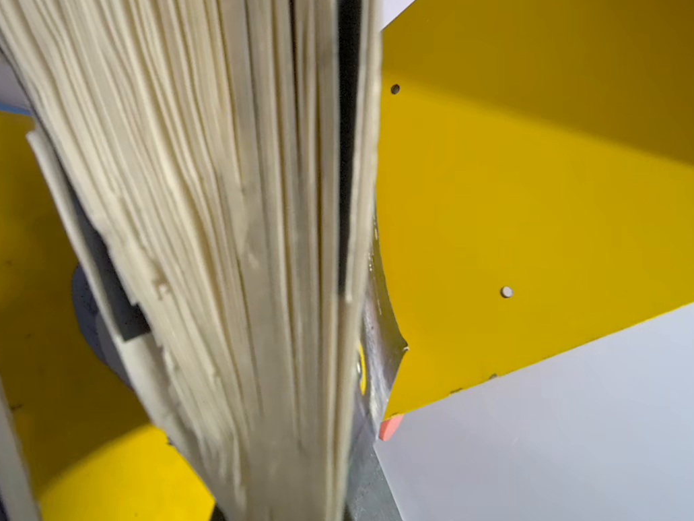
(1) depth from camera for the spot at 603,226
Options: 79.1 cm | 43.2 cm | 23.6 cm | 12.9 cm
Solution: 23.6 cm
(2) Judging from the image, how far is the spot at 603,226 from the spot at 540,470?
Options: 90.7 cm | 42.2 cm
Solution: 42.2 cm
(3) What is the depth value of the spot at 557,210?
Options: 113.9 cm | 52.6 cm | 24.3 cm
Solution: 24.3 cm
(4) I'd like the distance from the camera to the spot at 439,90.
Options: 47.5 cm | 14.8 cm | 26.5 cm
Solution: 26.5 cm
